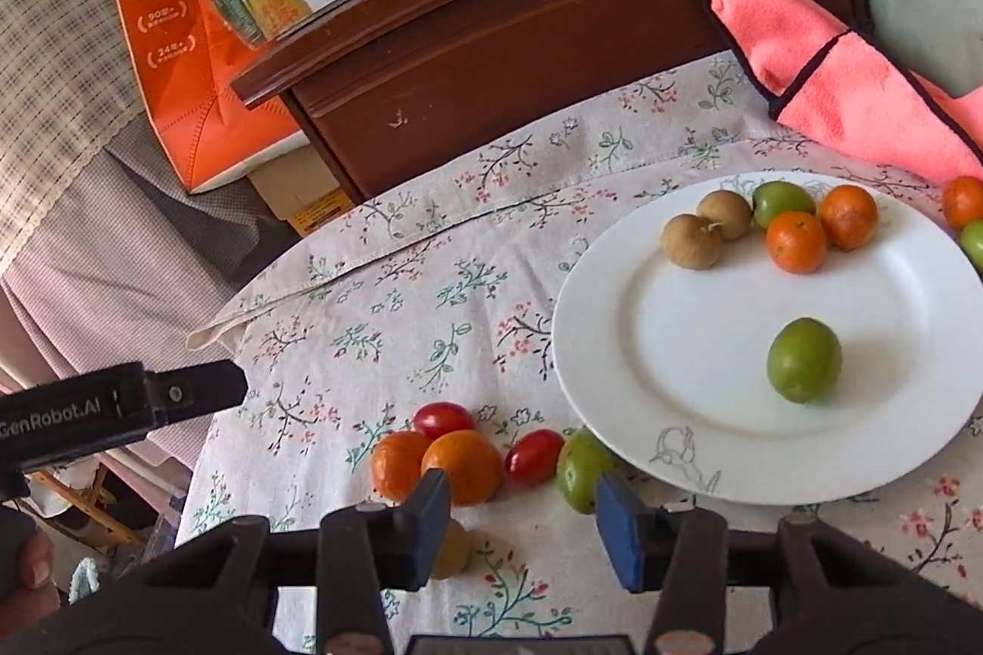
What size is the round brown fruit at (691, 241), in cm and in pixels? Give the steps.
Physical size ≈ 2.6 cm
Endpoints: (687, 268), (696, 215)
Apparent size = √((696 − 687)² + (268 − 215)²) = 54 px
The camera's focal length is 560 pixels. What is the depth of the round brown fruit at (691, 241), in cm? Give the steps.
Depth = focal length × physical size ÷ apparent size = 560 × 2.6 ÷ 54 = 27.0 cm
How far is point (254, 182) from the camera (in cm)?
54.7
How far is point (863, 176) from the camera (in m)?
0.279
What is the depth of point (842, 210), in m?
0.230
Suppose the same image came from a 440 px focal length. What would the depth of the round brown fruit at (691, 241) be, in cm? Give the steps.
Depth = focal length × physical size ÷ apparent size = 440 × 2.6 ÷ 54 = 21.2 cm
